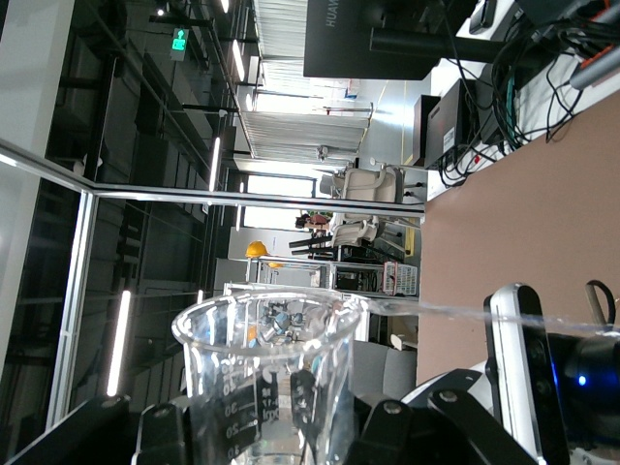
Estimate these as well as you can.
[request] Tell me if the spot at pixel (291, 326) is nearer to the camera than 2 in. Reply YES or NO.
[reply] NO
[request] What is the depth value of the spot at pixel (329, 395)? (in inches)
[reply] approx. 4.0 in
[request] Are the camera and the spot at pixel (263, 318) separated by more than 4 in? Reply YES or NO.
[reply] YES
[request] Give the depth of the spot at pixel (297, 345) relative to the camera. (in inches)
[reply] approx. 3.8 in
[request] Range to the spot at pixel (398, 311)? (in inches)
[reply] approx. 14.0 in
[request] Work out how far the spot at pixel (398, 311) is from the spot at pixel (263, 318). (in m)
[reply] approx. 0.247 m
